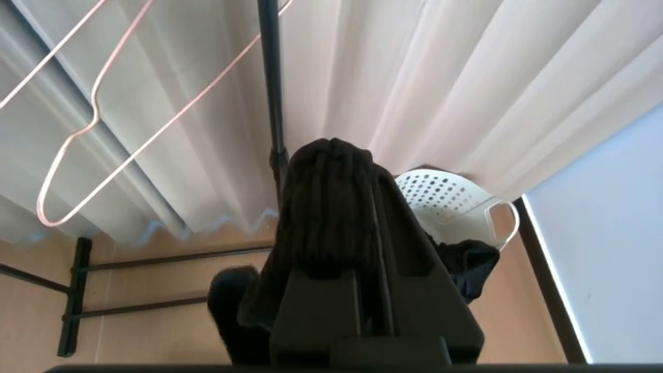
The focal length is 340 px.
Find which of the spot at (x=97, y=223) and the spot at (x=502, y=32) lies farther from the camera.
the spot at (x=97, y=223)

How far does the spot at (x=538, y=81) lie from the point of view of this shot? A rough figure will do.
78 centimeters

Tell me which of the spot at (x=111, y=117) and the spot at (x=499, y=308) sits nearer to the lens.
the spot at (x=111, y=117)

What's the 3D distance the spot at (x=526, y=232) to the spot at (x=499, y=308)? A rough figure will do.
36 centimeters

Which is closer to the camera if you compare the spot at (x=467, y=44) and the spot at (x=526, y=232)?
the spot at (x=467, y=44)

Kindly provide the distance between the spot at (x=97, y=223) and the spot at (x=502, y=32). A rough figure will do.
125 centimeters

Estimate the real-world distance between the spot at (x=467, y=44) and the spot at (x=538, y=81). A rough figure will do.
26 centimeters

